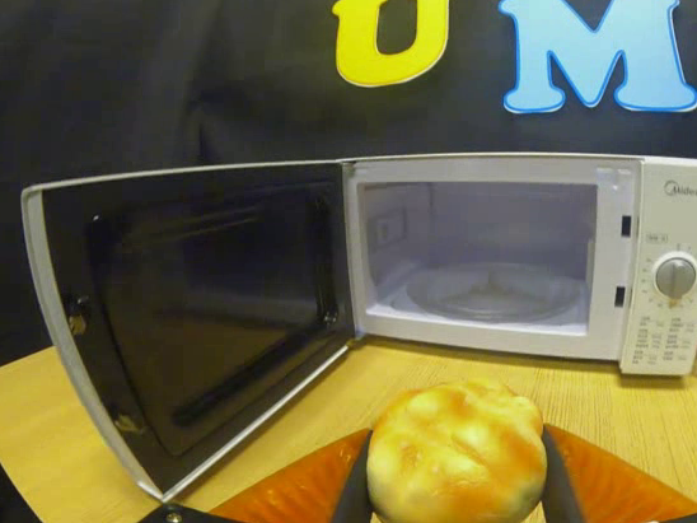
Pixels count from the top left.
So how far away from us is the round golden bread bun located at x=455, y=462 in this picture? I'd estimate 9.9 cm.
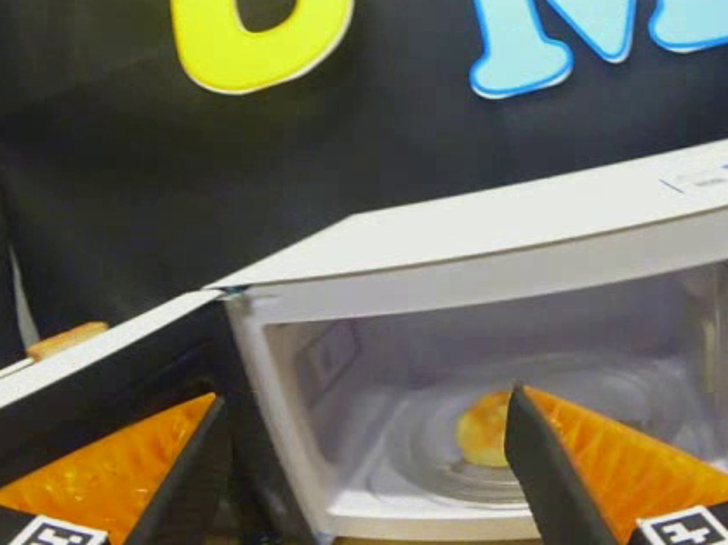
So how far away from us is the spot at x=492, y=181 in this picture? I'd estimate 58.7 cm.
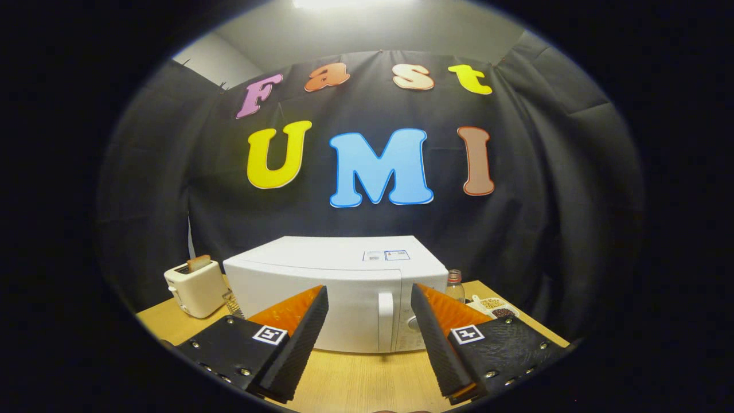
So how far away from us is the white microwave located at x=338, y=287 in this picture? I'd estimate 26.0 cm.
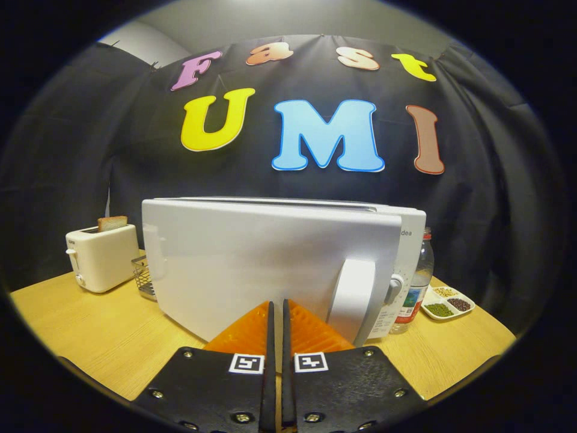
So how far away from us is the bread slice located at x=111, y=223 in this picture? I'd estimate 34.3 cm.
